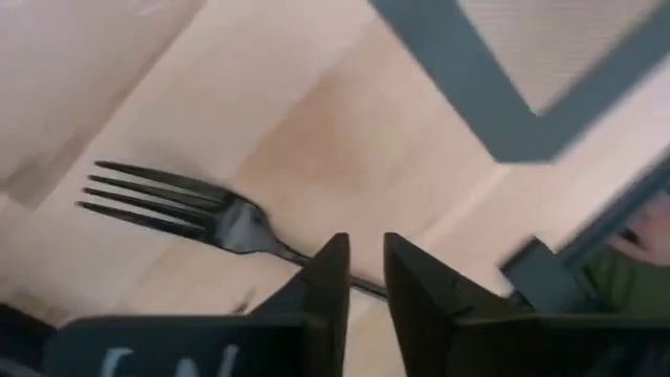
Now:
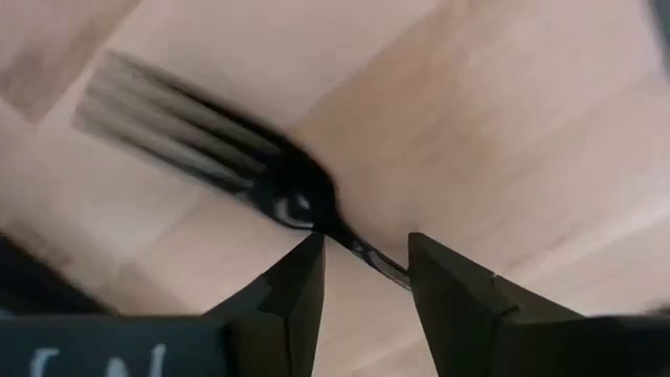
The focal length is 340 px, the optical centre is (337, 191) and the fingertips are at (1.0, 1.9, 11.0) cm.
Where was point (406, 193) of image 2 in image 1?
[319, 209]
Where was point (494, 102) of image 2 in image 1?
[368, 133]
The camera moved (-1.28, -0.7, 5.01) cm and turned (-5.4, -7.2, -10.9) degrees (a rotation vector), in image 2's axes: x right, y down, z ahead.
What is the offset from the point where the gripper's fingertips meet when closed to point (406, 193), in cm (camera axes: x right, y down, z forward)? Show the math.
Same point in image 1: (319, 209)
Lens distortion: small
With the camera's turn undone = (319, 209) rotated by (5.4, 7.2, 10.9) degrees = (362, 177)
Parallax in x = 362 − 406 = -44 px
Pixels from centre = 362 − 337 = 25 px
Depth = (focal length × move right − pixels from centre × move ahead) / parallax = (340 × (-1.28) − 25 × 5.01) / (-44) = (-435.2 − 125.25) / (-44) = -560.45 / (-44) = 12.7 cm
Right of the camera = (x − centre x) × depth / focal length = (406 − 337) × 12.7 / 340 = 2.6 cm
Down from the camera = (y − centre y) × depth / focal length = (193 − 191) × 12.7 / 340 = 0.1 cm
Offset = (right, down, depth) − fingertips = (2.6, 0.1, 12.7) − (1.0, 1.9, 11.0) = (1.6, -1.8, 1.7) cm
Between the fingers? no
